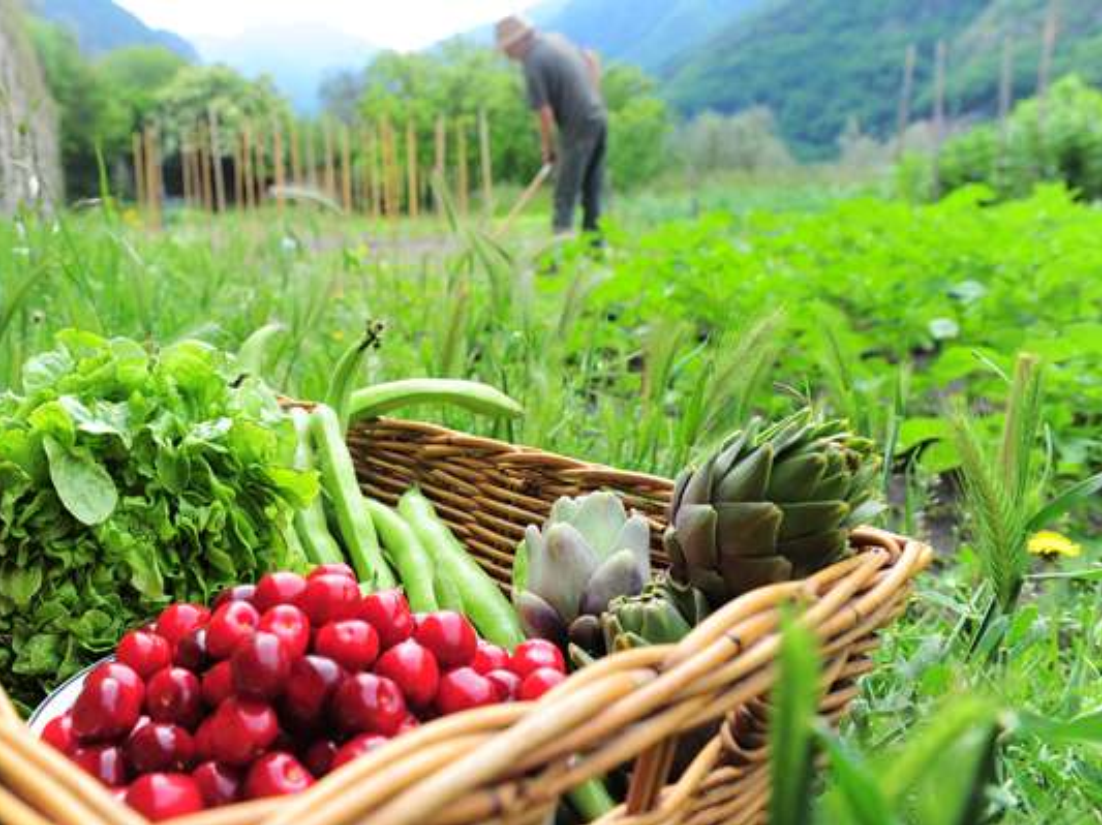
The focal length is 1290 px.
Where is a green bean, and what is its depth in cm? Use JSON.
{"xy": [348, 499], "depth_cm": 77.0}
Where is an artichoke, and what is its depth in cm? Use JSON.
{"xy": [770, 505], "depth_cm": 58.5}
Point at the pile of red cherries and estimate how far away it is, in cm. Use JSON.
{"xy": [280, 689], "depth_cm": 51.2}
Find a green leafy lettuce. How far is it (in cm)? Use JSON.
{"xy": [87, 501], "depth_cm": 63.0}
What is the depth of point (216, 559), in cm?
67.0
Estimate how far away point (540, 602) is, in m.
0.672
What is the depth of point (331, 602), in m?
0.544
